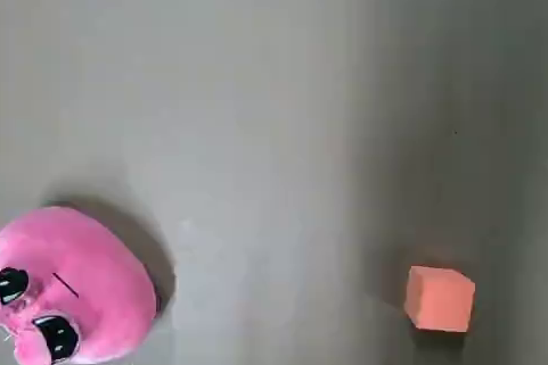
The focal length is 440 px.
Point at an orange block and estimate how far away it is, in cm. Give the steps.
Position in the image: (440, 298)
Edges: (404, 298), (474, 306)
Apparent span = sqrt((474 - 404)^2 + (306 - 298)^2) = 70 px
Actual span: about 8.3 cm
Depth = focal length * actual span / apparent span = 440 * 8.3 / 70 = 52.2 cm
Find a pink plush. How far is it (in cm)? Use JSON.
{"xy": [59, 300], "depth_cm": 43.2}
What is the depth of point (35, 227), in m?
0.465
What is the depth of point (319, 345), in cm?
58.7
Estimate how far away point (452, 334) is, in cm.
58.3
